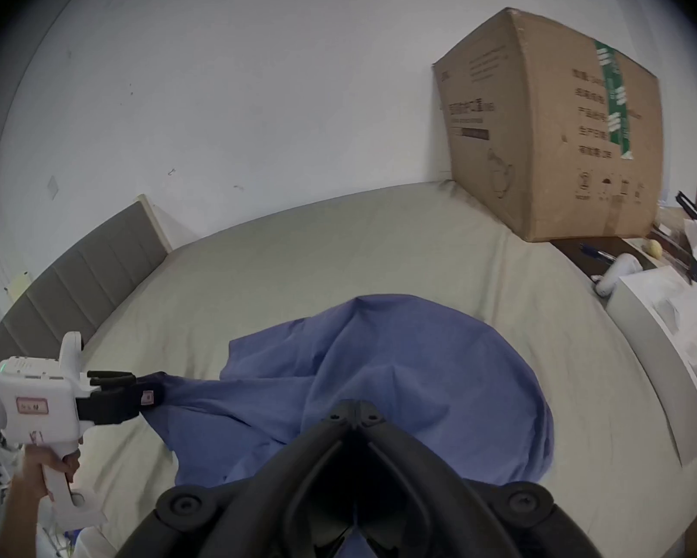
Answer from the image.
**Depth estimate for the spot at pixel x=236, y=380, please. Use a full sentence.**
Along the camera's viewing axis, the spot at pixel x=236, y=380 is 26.8 centimetres out.

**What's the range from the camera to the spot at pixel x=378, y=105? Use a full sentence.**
Measured from the camera, the spot at pixel x=378, y=105 is 81.3 centimetres away.

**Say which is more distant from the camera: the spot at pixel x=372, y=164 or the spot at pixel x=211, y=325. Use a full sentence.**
Given the spot at pixel x=372, y=164 and the spot at pixel x=211, y=325, the farther one from the lens is the spot at pixel x=372, y=164.

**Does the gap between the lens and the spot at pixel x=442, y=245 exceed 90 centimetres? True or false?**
false

